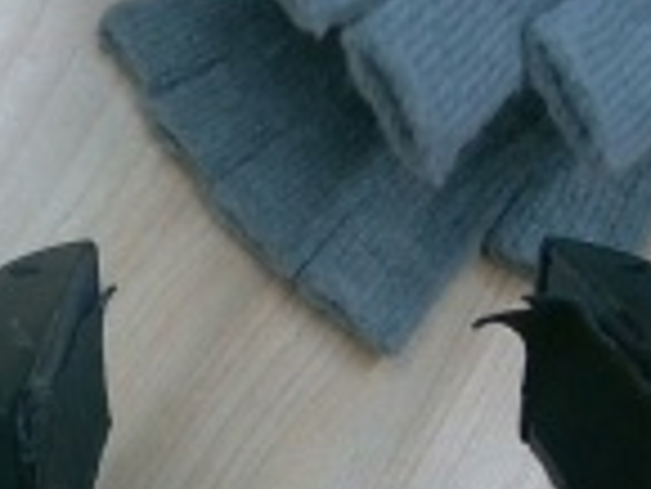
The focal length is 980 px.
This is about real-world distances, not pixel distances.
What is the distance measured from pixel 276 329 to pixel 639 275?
0.100 m

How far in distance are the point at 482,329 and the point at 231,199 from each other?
0.058 metres

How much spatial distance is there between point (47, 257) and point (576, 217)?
0.133m

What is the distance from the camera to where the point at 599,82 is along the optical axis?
0.167m

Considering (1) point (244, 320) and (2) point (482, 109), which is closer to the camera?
(2) point (482, 109)

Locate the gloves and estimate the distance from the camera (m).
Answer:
(424, 24), 0.157 m

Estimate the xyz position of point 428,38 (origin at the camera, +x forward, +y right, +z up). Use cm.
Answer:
(15.7, 1.6, 3.2)

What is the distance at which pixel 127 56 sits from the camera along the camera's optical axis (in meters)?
0.204

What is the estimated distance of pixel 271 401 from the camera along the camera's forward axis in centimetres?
18.6

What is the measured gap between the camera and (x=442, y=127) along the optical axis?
0.157 m

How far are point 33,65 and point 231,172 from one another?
48mm

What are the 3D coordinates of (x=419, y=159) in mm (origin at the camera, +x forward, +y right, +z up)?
(161, 15, 13)

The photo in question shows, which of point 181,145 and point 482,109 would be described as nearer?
point 482,109

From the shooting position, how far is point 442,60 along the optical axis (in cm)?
15.7

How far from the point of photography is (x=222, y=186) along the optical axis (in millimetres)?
194

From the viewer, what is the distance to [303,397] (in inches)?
7.39

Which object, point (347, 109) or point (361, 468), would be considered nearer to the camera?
point (361, 468)

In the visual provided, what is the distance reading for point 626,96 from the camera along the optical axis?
17.0 cm
